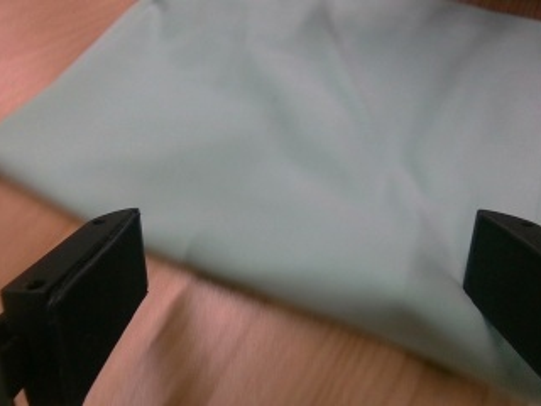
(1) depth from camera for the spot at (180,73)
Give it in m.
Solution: 0.172m.
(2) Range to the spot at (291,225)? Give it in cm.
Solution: 13.1cm.
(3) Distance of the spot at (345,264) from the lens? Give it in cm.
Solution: 11.9cm.
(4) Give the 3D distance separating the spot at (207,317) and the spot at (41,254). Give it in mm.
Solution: 63mm.
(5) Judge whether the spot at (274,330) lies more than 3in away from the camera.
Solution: Yes.
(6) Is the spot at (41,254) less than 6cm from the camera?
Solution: No.
